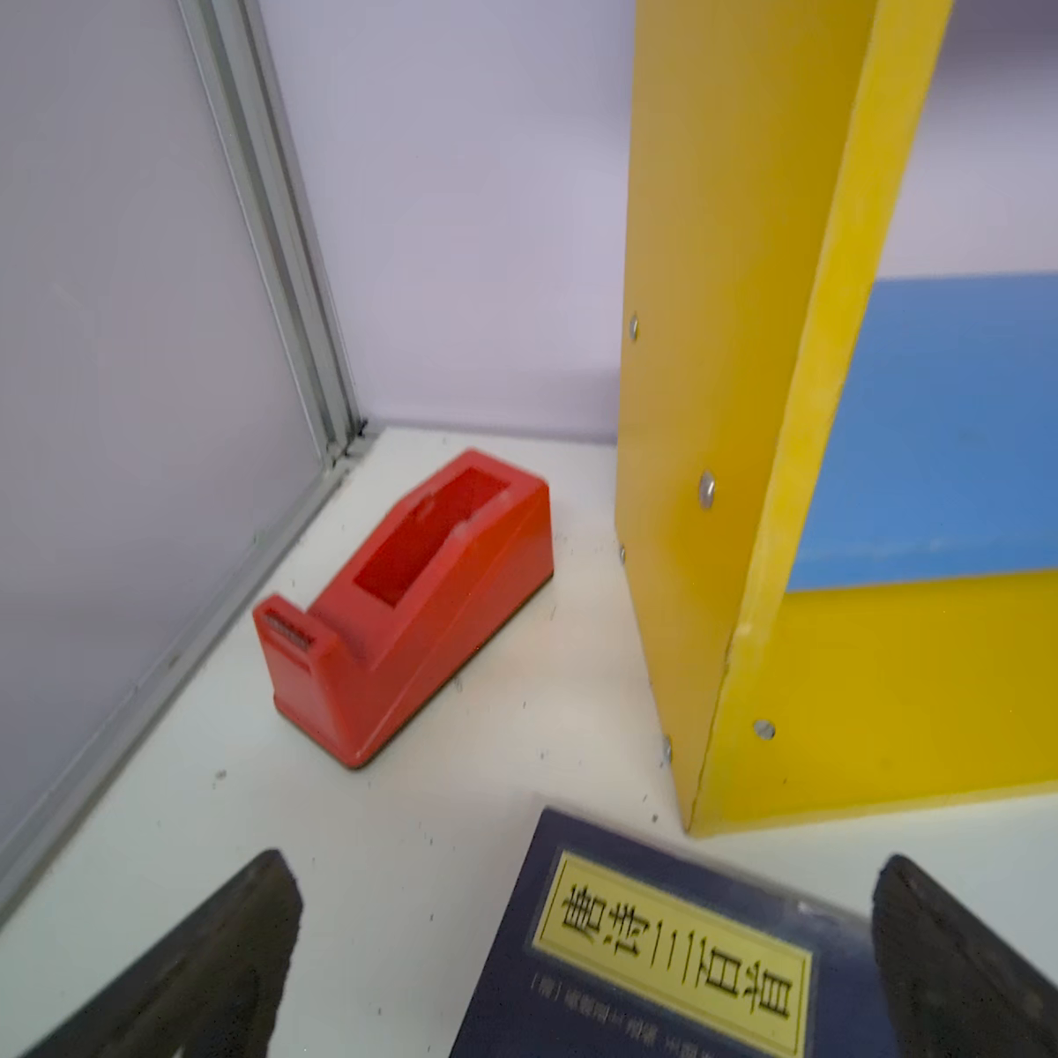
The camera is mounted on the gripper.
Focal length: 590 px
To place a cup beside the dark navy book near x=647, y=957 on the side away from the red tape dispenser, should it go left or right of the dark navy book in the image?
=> Right.
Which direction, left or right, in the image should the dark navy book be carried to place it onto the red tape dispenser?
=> Left.
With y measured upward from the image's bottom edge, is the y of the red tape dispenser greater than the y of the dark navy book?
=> Yes.
